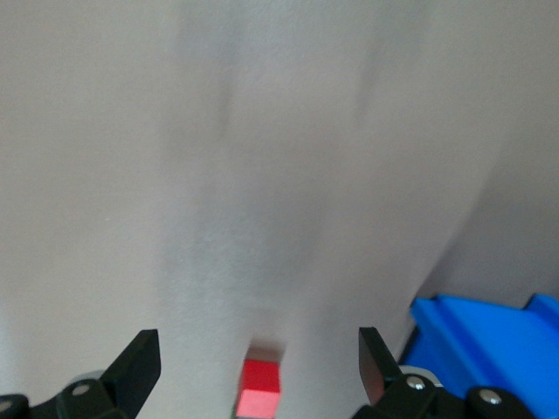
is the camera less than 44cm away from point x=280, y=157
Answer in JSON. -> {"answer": true}
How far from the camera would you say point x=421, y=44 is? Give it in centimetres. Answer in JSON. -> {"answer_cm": 23.3}
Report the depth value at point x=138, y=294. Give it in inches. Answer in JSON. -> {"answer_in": 11.6}
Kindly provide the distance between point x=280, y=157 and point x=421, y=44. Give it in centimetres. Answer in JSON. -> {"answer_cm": 12.6}
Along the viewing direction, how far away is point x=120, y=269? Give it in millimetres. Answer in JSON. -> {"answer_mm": 285}
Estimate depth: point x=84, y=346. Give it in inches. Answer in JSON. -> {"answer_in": 12.3}
